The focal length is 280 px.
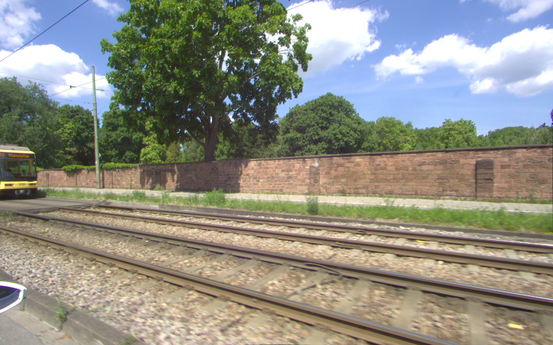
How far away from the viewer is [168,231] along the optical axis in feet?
25.7

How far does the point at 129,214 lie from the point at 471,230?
11.3 metres

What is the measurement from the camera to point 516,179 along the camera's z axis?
10.7m

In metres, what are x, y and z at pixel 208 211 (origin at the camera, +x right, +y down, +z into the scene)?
(-2.68, 1.26, 11.10)

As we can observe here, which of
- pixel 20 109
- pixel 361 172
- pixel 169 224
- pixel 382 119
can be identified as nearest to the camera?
pixel 169 224

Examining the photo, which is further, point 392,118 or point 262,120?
point 392,118

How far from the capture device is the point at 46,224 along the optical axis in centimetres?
901

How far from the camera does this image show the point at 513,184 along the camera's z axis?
10.7 meters

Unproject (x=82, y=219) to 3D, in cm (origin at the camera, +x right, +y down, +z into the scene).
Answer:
(-685, 141, 995)

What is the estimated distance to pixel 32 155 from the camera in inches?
718

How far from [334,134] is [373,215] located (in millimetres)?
45973

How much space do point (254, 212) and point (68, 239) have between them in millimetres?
5239

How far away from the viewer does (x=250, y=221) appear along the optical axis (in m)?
8.99

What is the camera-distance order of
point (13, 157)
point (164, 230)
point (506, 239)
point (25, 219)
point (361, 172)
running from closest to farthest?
1. point (506, 239)
2. point (164, 230)
3. point (25, 219)
4. point (361, 172)
5. point (13, 157)

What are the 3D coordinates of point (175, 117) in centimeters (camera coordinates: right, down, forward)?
(-670, -381, 1864)

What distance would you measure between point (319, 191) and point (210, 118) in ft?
32.8

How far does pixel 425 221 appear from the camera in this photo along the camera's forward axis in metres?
7.31

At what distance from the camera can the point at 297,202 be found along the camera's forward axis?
40.5ft

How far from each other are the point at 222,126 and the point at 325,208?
14.3 meters

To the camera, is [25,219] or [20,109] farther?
[20,109]

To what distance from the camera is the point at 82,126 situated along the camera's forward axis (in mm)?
75575

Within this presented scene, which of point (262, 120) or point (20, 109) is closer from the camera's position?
point (262, 120)

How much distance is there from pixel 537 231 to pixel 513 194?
5728mm
